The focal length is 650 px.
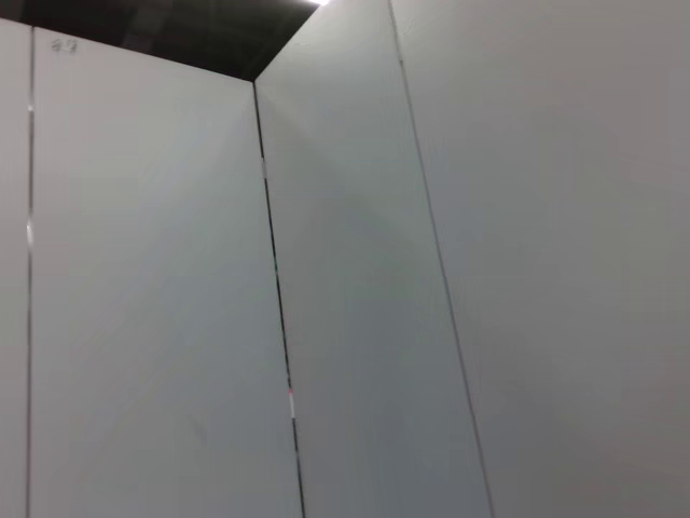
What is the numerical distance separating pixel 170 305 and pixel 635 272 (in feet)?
2.141

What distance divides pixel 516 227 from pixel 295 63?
544mm

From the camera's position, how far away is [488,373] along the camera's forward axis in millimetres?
708

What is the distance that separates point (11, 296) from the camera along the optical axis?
33.42 inches

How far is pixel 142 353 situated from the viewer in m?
0.924

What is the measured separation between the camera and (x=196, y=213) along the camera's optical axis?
3.378 ft

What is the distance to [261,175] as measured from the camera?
1122mm

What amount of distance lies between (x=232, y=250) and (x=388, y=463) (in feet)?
1.394

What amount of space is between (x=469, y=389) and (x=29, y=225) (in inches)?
23.91

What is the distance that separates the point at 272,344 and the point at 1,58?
0.567m

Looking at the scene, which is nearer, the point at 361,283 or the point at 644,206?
the point at 644,206

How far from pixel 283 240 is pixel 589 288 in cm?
57.7

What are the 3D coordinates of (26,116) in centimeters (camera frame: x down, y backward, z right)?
(-20.1, -91.6, -45.2)

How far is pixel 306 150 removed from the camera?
101.9cm

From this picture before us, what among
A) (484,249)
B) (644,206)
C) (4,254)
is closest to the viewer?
(644,206)

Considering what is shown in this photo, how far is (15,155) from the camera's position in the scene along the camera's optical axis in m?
0.897

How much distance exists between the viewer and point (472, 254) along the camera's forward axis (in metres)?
0.730

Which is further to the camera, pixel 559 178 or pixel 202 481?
pixel 202 481

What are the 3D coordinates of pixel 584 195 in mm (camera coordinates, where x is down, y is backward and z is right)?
(-60, -608, 215)

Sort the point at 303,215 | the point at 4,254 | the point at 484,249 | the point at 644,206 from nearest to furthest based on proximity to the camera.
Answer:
the point at 644,206
the point at 484,249
the point at 4,254
the point at 303,215

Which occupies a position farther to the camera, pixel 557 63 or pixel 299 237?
pixel 299 237

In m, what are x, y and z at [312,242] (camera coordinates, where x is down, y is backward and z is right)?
(-0.028, -1.001, -0.062)

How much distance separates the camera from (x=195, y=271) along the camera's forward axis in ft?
3.295
